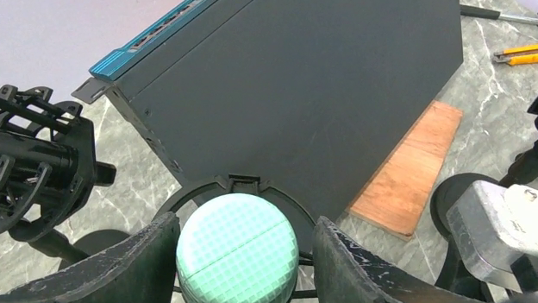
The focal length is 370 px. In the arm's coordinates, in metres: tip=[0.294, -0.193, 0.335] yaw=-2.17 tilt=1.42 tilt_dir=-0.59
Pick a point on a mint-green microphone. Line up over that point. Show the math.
Mint-green microphone: pixel (237, 260)
Going straight down, the gripper lands at: (246, 222)
Offset right in the picture ≈ 0.000 m
Offset up in the picture ≈ -0.025 m
Picture right, in the arm's axes = (cos(yaw), sin(yaw)) = (cos(-2.17), sin(-2.17)) = (-0.564, -0.826)
Picture up, in the arm's axes = (-sin(yaw), cos(yaw)) = (0.826, -0.564)
Move = offset right × picture right + offset up × picture up = 0.000 × (-0.564, -0.826) + (-0.025) × (0.826, -0.564) = (-0.021, 0.014) m
Goal = tip + move = (0.294, -0.193) + (-0.021, 0.014) = (0.273, -0.179) m
Length of the move = √((-0.021)² + 0.014²) = 0.025 m
Lined up to begin with (within 0.02 m)? 0.025 ≥ 0.02, so no
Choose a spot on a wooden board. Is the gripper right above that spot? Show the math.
Wooden board: pixel (408, 169)
Going straight down, the gripper lands at: (246, 222)
Offset right in the picture ≈ 0.185 m
Offset up in the picture ≈ 0.204 m
Picture right, in the arm's axes = (cos(yaw), sin(yaw)) = (cos(-2.17), sin(-2.17)) = (-0.564, -0.826)
Picture up, in the arm's axes = (-sin(yaw), cos(yaw)) = (0.826, -0.564)
Move = offset right × picture right + offset up × picture up = 0.185 × (-0.564, -0.826) + 0.204 × (0.826, -0.564) = (0.064, -0.268) m
Goal = tip + move = (0.294, -0.193) + (0.064, -0.268) = (0.358, -0.461) m
Length of the move = √(0.064² + (-0.268)²) = 0.276 m
Lined up (within 0.02 m)? 0.276 ≥ 0.02, so no
